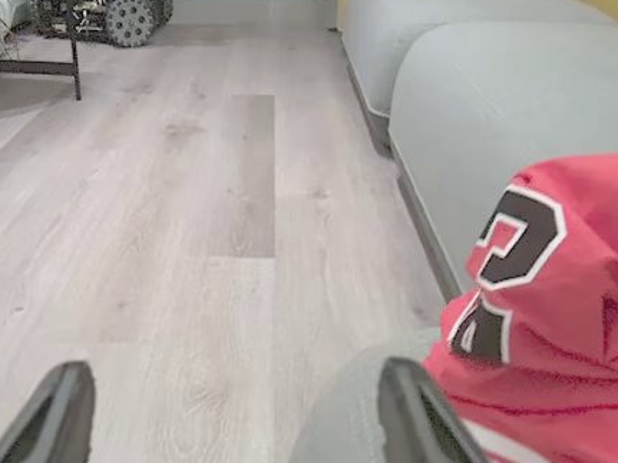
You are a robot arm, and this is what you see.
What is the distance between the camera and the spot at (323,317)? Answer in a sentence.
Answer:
It's 1.17 m away.
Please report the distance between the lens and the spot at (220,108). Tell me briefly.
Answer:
Depth: 2.27 m.
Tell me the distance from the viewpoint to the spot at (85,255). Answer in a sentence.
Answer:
Its depth is about 1.32 m.
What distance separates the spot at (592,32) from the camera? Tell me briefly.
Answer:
Close to 1.48 m.
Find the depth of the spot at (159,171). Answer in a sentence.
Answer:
It's roughly 1.74 m from the lens.
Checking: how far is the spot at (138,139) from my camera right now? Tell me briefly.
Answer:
1.95 m.
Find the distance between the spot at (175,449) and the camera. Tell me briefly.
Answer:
Maybe 0.87 m.
